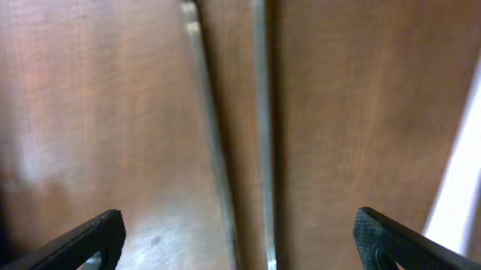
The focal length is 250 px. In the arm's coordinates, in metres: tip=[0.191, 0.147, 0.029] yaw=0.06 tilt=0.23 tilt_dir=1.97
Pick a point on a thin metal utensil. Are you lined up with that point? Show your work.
Thin metal utensil: pixel (219, 161)
Spot straight below the gripper: (245, 178)
Gap right in the image ≈ -0.014 m
Gap up in the image ≈ 0.010 m
Image right, in the arm's axes = (cos(yaw), sin(yaw)) = (cos(0.06), sin(0.06)) = (0.998, 0.060)
Image up, in the arm's axes = (-sin(yaw), cos(yaw)) = (-0.060, 0.998)
Move = gap right × image right + gap up × image up = -0.014 × (0.998, 0.060) + 0.010 × (-0.060, 0.998) = (-0.015, 0.009) m
New position = tip + move = (0.191, 0.147) + (-0.015, 0.009) = (0.176, 0.156) m
Length of the move = √((-0.015)² + 0.009²) = 0.017 m
Lined up (within 0.02 m)? 0.017 < 0.02, so yes
